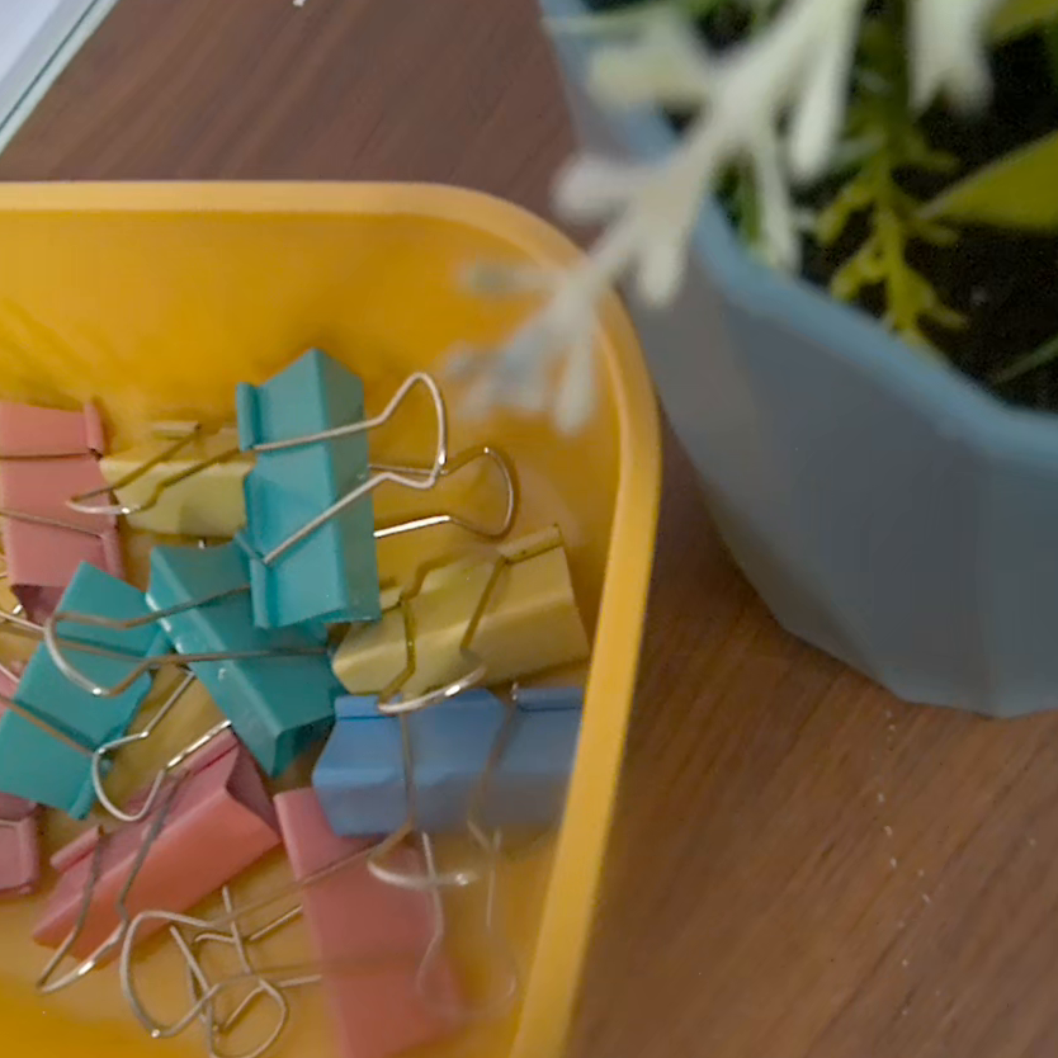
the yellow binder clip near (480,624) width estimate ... 2.6 cm
